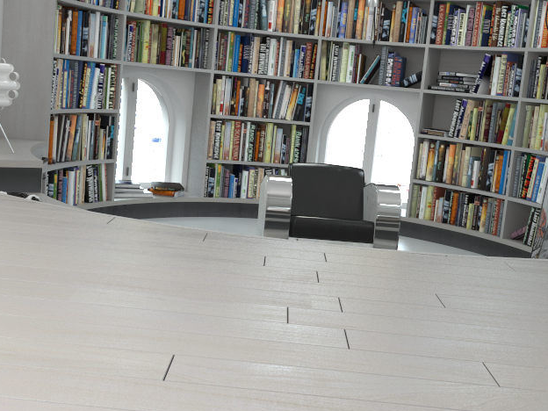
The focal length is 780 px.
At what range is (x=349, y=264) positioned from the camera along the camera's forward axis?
2.38m

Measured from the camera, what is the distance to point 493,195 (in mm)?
6239

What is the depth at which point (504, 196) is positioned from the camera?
614 centimetres

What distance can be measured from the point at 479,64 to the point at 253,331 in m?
5.49

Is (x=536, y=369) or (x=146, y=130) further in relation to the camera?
(x=146, y=130)

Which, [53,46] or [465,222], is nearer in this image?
[53,46]

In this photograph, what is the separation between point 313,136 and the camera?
286 inches

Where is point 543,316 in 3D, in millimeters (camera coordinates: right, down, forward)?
(685, 282, 2000)

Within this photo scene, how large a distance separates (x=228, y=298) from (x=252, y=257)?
0.46m

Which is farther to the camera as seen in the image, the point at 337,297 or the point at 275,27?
the point at 275,27

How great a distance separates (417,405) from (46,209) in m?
1.82

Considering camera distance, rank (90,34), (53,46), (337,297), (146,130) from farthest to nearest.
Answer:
(146,130), (90,34), (53,46), (337,297)

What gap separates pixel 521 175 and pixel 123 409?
533 centimetres

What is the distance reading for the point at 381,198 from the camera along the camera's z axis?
4709 millimetres

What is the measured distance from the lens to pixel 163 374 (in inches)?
54.1

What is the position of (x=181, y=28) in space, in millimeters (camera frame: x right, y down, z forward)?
(-803, -1533, 6698)

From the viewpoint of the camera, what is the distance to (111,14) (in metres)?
6.02

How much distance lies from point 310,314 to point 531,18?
4.80 meters

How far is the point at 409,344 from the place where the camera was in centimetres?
167

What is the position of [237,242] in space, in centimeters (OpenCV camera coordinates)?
(-12, 12, 254)

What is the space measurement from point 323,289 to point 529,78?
4.51 metres

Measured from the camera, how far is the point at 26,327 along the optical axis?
155cm

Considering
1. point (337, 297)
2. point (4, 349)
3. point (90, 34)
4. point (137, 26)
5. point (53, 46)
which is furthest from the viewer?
point (137, 26)
